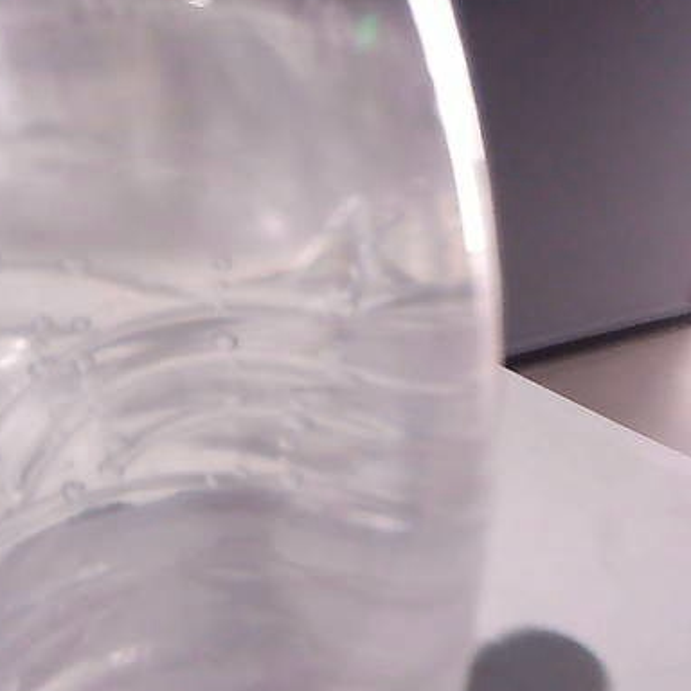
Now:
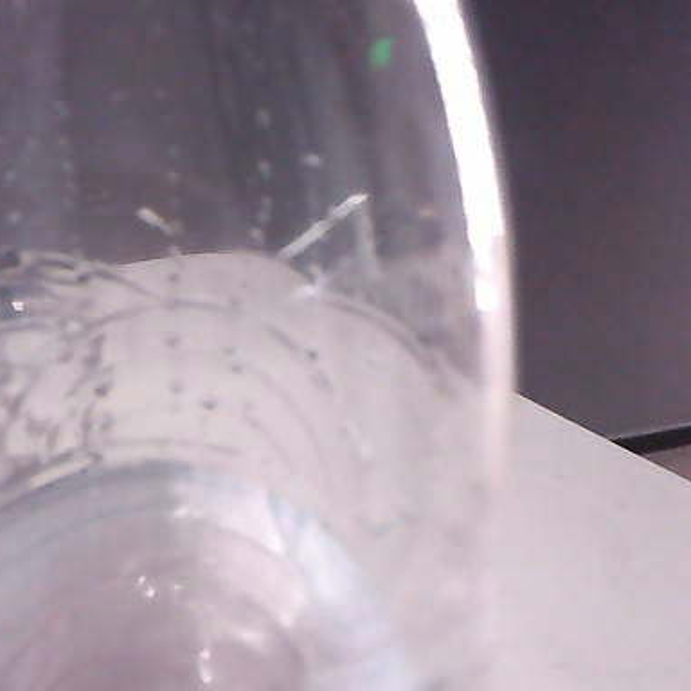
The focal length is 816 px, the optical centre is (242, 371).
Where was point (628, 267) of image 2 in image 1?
[529, 182]
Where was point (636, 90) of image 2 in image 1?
[536, 1]
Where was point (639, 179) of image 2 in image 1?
[540, 93]
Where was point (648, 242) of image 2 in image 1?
[548, 156]
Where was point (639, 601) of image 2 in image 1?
[635, 592]
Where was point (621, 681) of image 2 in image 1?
[634, 689]
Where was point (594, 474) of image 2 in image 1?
[566, 444]
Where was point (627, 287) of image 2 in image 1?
[528, 202]
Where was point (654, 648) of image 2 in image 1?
[659, 647]
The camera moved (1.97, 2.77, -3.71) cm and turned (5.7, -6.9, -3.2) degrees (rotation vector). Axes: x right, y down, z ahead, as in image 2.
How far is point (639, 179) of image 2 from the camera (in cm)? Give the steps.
Same point in image 1: (540, 93)
Lens distortion: small
Corrected for the turn = (540, 93) rotated by (-5.7, 6.9, 3.2) degrees = (660, 189)
Disparity in x = 660 - 639 = 21 px
Pixels from centre = 660 - 242 = 418 px
Depth = (focal length * move right - pixels from centre * move ahead) / disparity = (816 * 1.97 - 418 * (-3.71)) / 21 = (1607.52 - (-1550.78)) / 21 = 3158.3 / 21 = 150.4 cm
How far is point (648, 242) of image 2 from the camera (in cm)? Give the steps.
Same point in image 1: (548, 156)
Lens distortion: small
Corrected for the turn = (548, 156) rotated by (-5.7, 6.9, 3.2) degrees = (668, 252)
Disparity in x = 668 - 648 = 20 px
Pixels from centre = 668 - 242 = 426 px
Depth = (focal length * move right - pixels from centre * move ahead) / disparity = (816 * 1.97 - 426 * (-3.71)) / 20 = (1607.52 - (-1580.46)) / 20 = 3187.98 / 20 = 159.4 cm
